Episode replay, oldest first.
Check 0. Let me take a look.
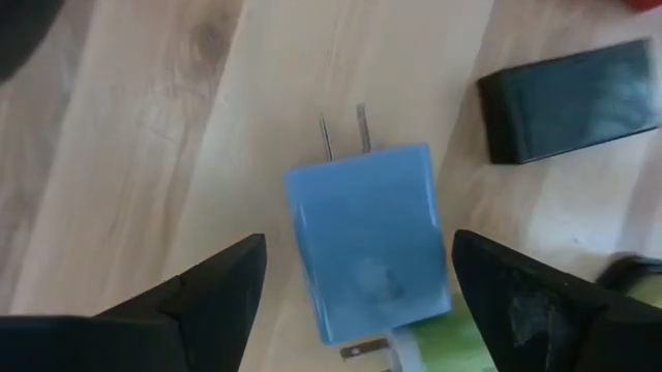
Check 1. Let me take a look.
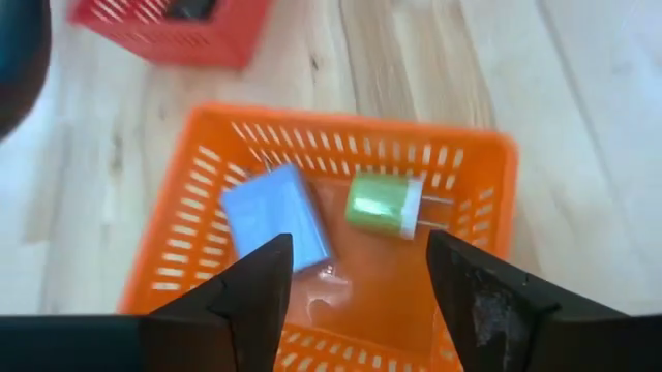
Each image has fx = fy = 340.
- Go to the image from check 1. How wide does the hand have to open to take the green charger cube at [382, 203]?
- Roughly 3.4 cm
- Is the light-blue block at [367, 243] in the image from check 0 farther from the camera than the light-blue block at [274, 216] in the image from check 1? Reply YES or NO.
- NO
